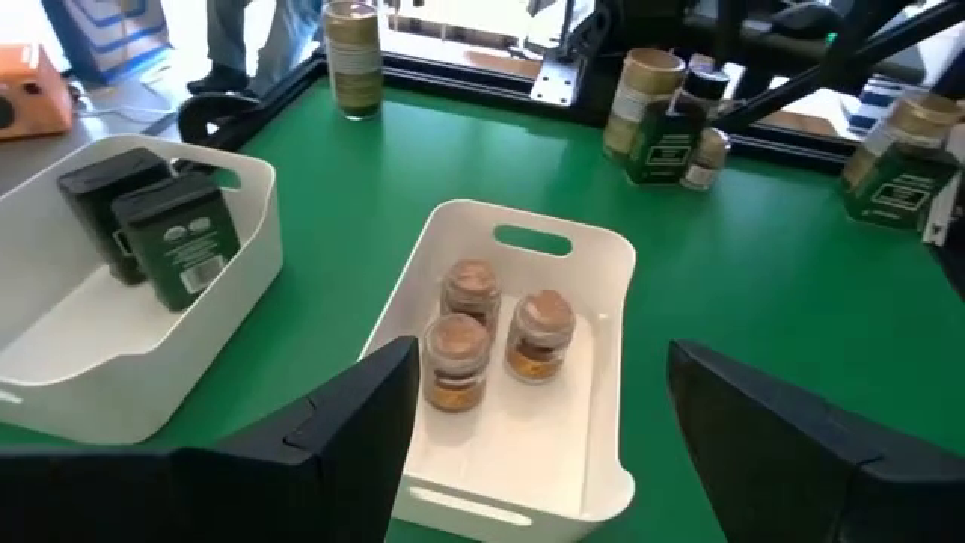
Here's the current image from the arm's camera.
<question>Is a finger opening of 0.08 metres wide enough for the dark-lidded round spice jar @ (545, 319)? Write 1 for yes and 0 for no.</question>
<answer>1</answer>
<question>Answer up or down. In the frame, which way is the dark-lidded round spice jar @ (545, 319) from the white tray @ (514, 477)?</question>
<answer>up</answer>
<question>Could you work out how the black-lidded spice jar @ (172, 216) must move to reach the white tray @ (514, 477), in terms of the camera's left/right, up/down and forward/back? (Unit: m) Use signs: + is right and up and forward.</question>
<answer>(+0.214, -0.157, -0.016)</answer>
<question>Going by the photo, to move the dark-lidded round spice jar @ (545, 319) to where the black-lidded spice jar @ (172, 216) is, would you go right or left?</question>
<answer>left</answer>
